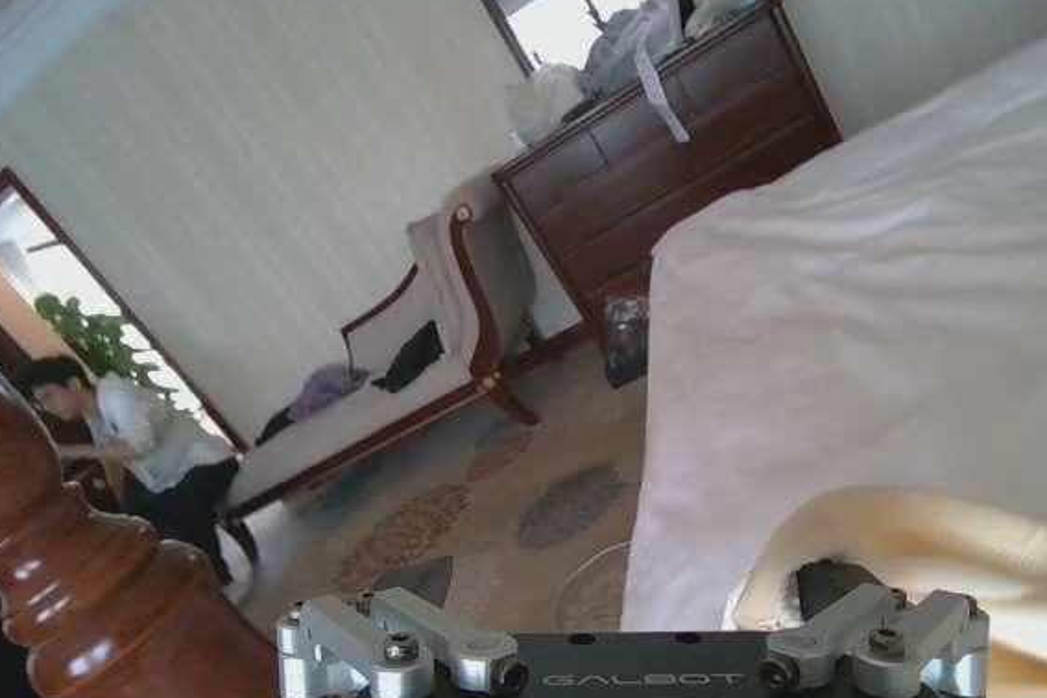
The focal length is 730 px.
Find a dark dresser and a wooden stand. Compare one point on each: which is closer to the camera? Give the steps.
Dark dresser: at (597, 191), depth ~ 274.3 cm
Wooden stand: at (124, 619), depth ~ 34.5 cm
Comparison: 34.5 < 274.3
Answer: wooden stand
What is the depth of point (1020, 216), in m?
0.664
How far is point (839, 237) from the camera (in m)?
0.886
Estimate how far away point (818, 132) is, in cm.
257.7
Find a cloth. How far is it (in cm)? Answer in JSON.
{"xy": [174, 444], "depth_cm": 314.2}
